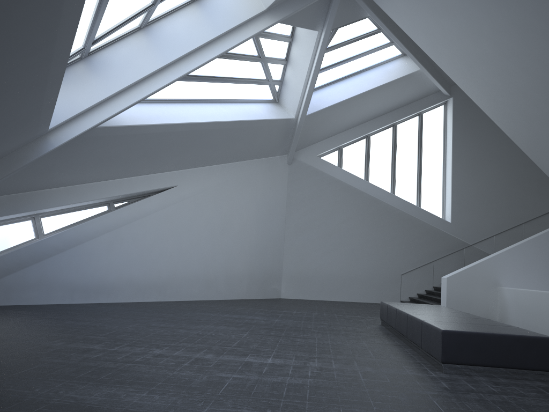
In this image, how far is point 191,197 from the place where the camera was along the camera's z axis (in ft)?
51.2

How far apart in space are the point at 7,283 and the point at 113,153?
4137 millimetres

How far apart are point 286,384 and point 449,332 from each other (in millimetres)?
2491

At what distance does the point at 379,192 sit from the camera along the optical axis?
20.8 m

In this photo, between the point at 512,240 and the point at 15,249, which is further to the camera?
the point at 512,240

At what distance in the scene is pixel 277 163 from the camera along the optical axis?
1955 cm

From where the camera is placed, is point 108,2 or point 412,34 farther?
point 412,34

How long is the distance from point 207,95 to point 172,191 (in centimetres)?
335

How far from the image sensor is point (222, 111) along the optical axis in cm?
1573

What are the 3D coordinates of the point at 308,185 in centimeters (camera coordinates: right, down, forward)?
(143, -86, 2023)

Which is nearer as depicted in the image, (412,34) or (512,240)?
(412,34)

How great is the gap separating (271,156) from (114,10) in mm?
10393

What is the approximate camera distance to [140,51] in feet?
37.5

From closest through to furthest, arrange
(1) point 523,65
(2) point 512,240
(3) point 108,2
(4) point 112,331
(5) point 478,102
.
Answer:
(4) point 112,331
(3) point 108,2
(1) point 523,65
(5) point 478,102
(2) point 512,240

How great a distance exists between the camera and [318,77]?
18887mm

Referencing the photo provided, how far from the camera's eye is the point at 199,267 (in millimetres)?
15829

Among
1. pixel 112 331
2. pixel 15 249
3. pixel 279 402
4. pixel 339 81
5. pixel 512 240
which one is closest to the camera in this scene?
pixel 279 402

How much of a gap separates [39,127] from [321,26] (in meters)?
9.31

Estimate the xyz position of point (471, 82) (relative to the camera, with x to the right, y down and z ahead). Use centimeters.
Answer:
(571, -358, 1378)

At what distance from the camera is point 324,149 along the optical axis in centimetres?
2054

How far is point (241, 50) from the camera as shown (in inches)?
596

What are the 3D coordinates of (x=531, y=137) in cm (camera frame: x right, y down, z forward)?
(752, -200, 1390)

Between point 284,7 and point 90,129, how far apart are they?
20.3 feet
